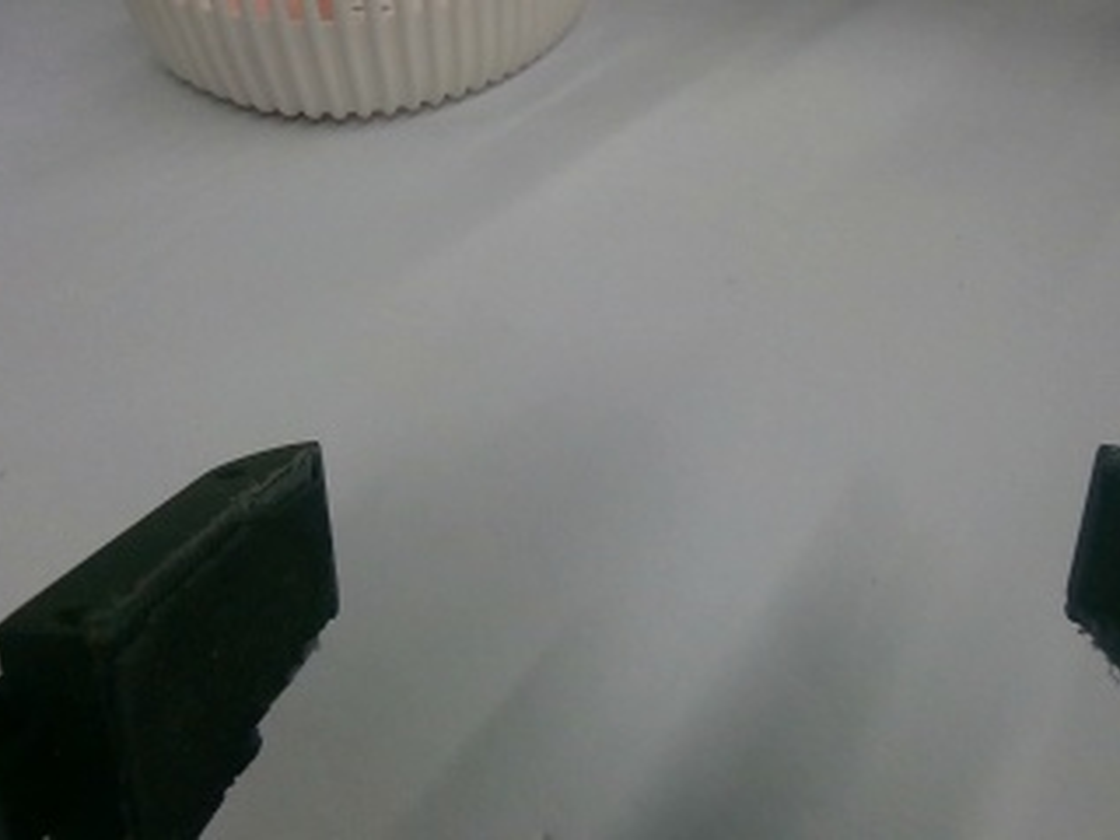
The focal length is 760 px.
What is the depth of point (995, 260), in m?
0.211
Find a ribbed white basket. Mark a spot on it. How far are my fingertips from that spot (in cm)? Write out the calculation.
Where the fingertips would meet: at (702, 463), depth ≈ 11.2 cm
Ribbed white basket: at (337, 61), depth ≈ 20.5 cm
Ahead = object depth - fingertip depth = 20.5 - 11.2 = 9.3 cm
Right of the fingertips ≈ -9.0 cm
Down from the fingertips ≈ -10.4 cm
Straight-line distance = sqrt(ahead^2 + right^2 + down^2) = sqrt(9.3^2 + (-9.0)^2 + (-10.4)^2) = 16.6 cm
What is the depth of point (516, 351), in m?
0.177
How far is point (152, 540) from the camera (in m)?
0.065
